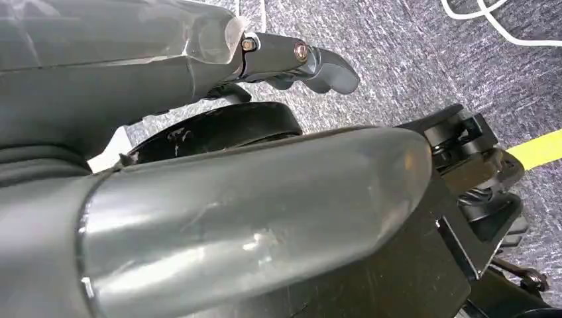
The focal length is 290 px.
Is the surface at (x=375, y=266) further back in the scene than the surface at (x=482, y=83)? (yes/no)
no
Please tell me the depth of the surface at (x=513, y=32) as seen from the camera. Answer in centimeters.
Roughly 60.6 centimeters.
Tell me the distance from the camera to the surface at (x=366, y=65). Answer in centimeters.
74.9 centimeters from the camera.
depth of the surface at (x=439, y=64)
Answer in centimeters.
Depth: 66.7 centimeters.
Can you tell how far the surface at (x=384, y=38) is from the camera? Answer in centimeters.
71.8 centimeters or so.
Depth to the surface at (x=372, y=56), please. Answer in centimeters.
Somewhere near 73.8 centimeters.
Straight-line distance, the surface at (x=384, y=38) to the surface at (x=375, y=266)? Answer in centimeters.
Approximately 71.6 centimeters.
